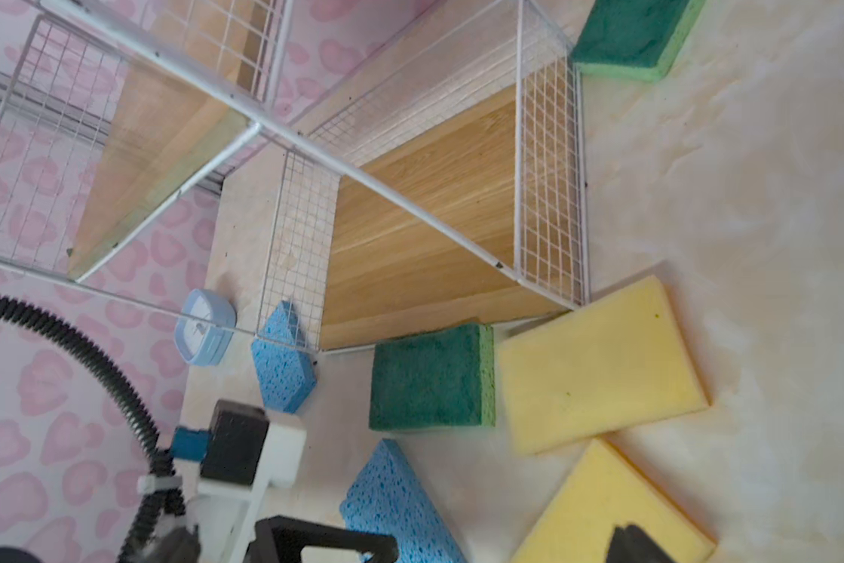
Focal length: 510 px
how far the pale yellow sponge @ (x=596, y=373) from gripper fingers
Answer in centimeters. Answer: Estimated at 23.7 cm.
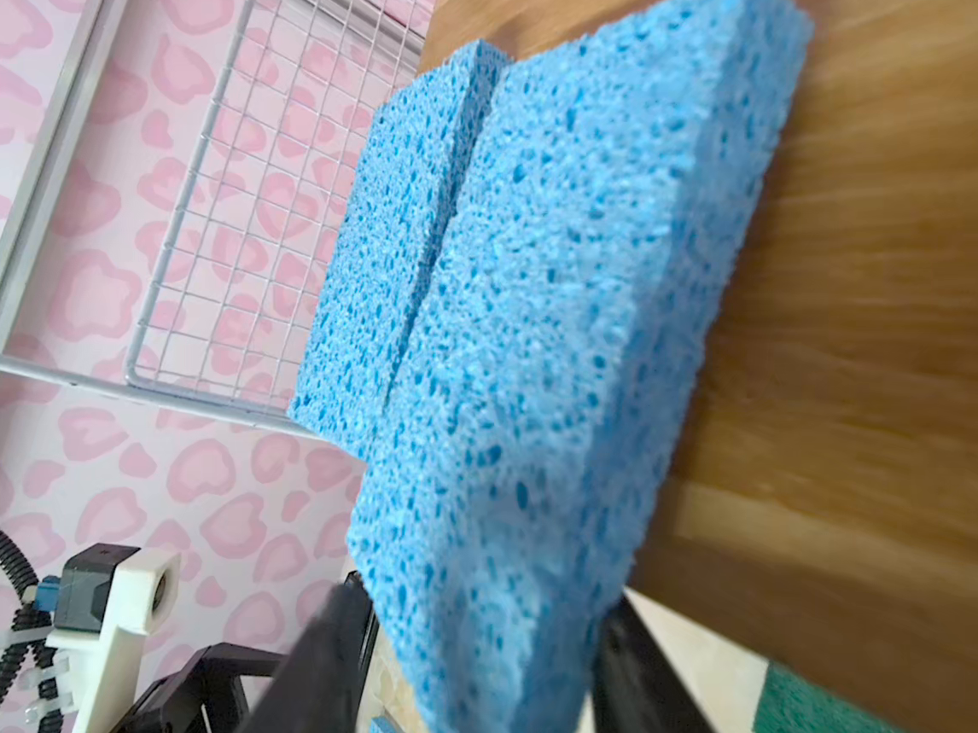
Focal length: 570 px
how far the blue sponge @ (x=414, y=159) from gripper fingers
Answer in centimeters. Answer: Estimated at 12.4 cm.
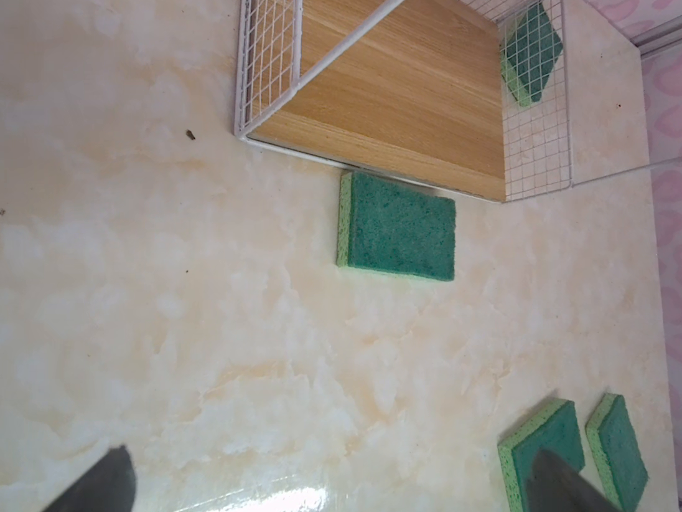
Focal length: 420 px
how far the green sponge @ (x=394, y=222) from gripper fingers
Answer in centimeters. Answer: Estimated at 25.3 cm.
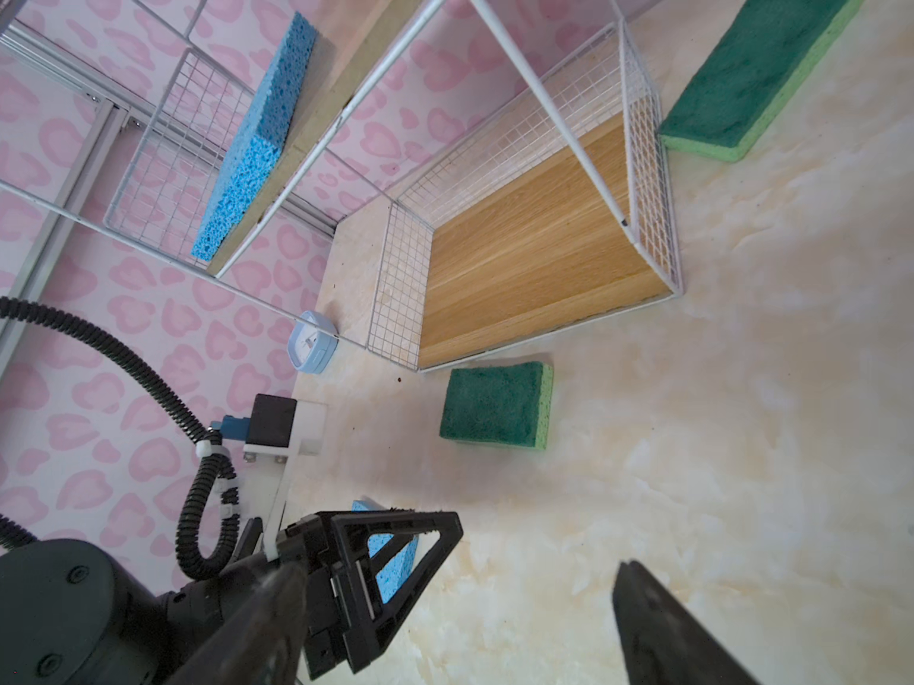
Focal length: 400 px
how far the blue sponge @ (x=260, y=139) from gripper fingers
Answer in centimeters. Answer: Estimated at 23.3 cm.
